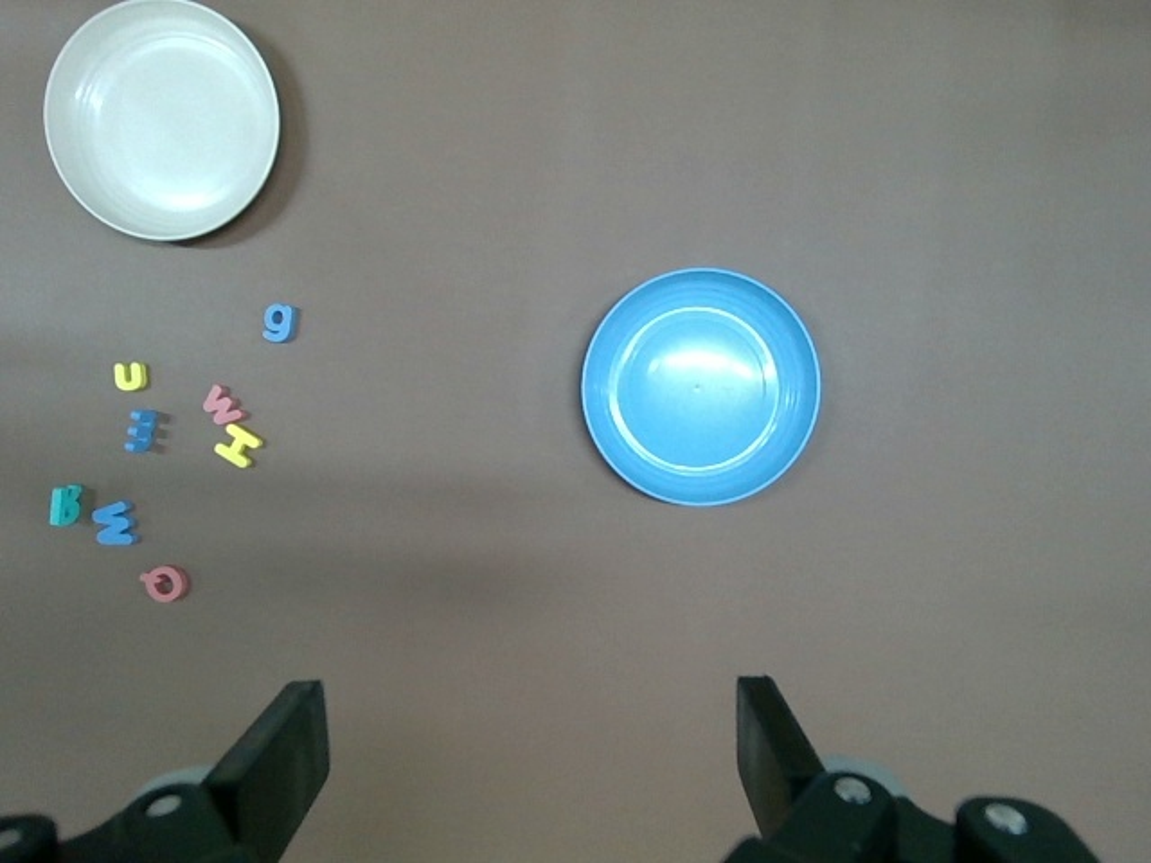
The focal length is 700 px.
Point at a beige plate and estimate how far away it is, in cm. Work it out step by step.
Position in the image: (162, 119)
Endpoints: (44, 121), (279, 121)
Span in the image = 279 - 44 = 235 px
Physical span ≈ 19.8 cm
Depth = focal length * physical span / span in the image = 700 * 19.8 / 235 = 59.0 cm
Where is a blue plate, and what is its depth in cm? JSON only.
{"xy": [700, 387], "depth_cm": 59.7}
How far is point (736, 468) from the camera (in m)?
0.59
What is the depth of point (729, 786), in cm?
61.7
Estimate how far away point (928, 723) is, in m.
0.61
